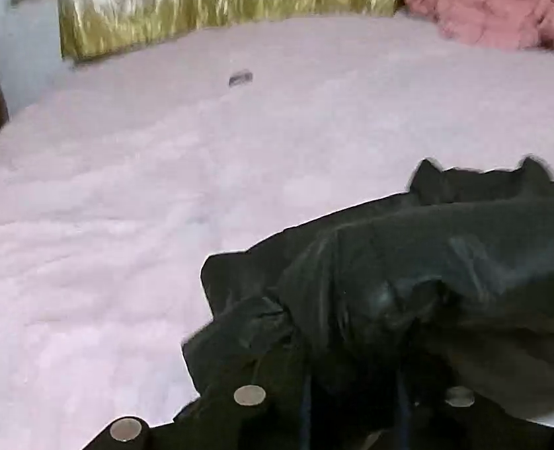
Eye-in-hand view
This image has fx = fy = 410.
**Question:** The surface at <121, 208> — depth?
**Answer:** Its depth is about 48.6 cm.

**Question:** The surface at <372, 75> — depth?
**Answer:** Its depth is about 75.0 cm.

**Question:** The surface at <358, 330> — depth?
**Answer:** Its depth is about 9.8 cm.

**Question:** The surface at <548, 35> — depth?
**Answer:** Its depth is about 81.6 cm.

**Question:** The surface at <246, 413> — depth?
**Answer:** Its depth is about 7.3 cm.

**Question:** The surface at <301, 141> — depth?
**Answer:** Its depth is about 56.7 cm.

